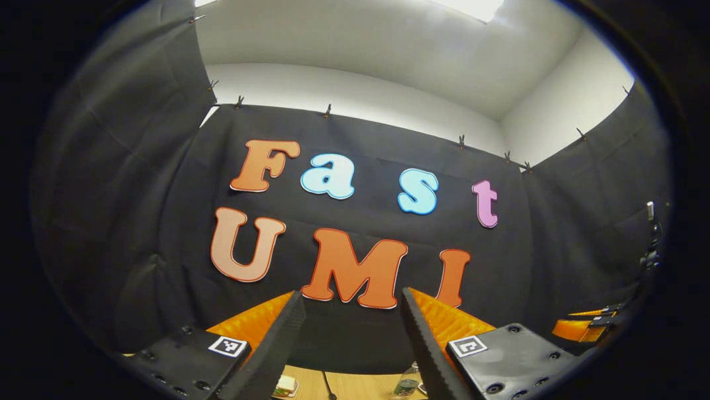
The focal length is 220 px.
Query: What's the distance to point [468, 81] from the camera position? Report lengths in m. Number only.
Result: 1.647
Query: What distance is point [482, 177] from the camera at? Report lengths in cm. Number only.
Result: 85.9
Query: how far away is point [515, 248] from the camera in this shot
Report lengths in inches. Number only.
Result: 27.0
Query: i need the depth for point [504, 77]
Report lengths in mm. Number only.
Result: 1376
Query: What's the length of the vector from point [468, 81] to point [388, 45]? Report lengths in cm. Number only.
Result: 95.2
